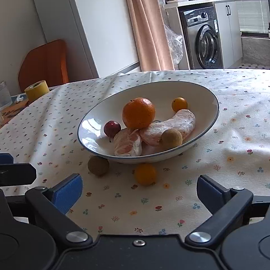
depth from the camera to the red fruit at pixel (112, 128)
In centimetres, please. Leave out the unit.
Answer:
30.9
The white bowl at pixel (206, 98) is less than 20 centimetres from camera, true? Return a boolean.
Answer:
false
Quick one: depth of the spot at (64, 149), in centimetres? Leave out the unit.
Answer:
33.8
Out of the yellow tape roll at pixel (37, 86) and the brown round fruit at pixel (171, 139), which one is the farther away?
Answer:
yellow tape roll
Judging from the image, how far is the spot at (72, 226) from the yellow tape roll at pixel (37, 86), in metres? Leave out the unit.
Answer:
0.650
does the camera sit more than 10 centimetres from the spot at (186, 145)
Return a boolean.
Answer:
true
